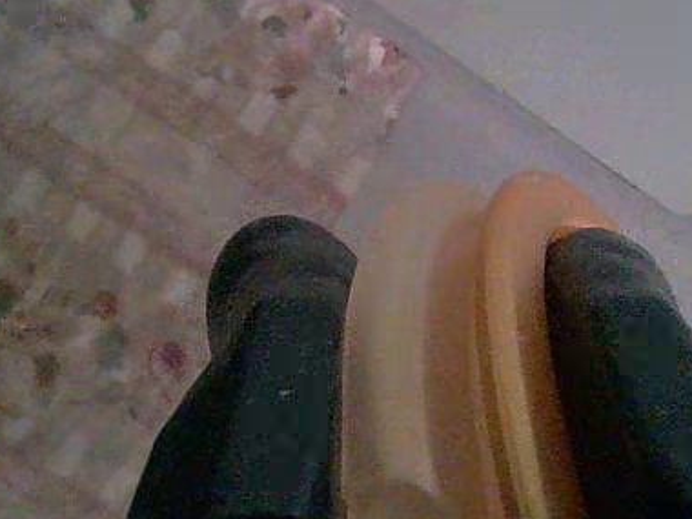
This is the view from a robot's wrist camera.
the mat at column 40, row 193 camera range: 0.69 m
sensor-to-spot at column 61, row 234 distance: 0.69 m
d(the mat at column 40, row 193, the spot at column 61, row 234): 0.04 m
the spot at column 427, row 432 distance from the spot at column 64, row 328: 0.68 m
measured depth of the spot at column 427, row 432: 0.06 m
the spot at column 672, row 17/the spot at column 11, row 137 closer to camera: The spot at column 672, row 17
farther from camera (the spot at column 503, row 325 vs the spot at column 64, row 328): The spot at column 64, row 328
